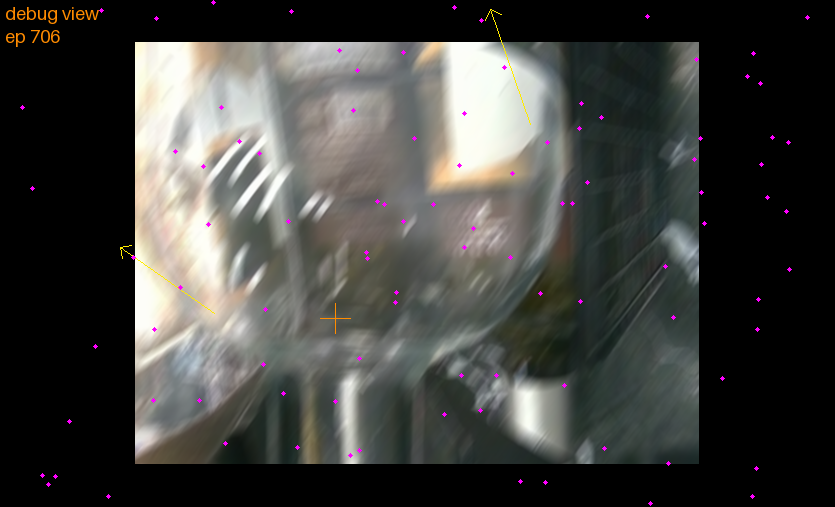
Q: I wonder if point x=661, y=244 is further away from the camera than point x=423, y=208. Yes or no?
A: Yes
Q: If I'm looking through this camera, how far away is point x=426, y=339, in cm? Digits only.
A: 10.3
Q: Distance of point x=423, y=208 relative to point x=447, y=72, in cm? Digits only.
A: 2.4
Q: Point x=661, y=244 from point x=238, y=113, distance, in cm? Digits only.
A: 21.7
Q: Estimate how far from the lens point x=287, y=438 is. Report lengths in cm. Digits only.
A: 11.2
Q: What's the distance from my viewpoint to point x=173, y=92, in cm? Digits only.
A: 9.9
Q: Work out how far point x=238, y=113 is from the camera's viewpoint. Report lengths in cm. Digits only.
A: 9.6
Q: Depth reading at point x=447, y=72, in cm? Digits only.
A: 10.1
